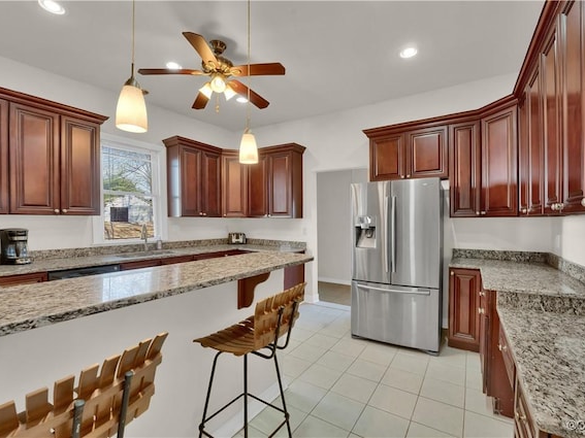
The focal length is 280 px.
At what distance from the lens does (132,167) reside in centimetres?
405

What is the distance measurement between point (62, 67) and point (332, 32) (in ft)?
9.45

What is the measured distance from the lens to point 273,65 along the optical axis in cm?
219

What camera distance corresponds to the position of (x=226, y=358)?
5.92ft

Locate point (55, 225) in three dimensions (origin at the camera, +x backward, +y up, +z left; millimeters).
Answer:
(-3232, -68, 2616)

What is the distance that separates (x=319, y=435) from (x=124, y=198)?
3663 millimetres

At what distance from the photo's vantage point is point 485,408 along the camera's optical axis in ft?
6.86

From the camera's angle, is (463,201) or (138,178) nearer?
(463,201)

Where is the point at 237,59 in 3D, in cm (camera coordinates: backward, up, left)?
(-293, 163, 55)

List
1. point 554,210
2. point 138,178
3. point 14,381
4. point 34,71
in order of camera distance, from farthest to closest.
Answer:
point 138,178
point 34,71
point 554,210
point 14,381

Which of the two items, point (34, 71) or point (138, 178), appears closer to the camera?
point (34, 71)

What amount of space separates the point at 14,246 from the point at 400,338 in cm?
396

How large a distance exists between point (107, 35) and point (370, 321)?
383 centimetres

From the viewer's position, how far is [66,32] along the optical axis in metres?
2.55

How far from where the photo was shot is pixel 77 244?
11.2 ft

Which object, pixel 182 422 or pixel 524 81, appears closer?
pixel 182 422

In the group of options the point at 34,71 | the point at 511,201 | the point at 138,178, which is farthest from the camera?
the point at 138,178

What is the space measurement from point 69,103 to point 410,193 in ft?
13.1

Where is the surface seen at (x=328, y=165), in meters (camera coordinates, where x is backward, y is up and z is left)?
(-4.46, 0.84, -0.57)

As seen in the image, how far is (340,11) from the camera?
222 centimetres

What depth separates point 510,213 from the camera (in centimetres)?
265

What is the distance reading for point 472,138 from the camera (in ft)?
9.75

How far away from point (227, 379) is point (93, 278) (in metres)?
1.04
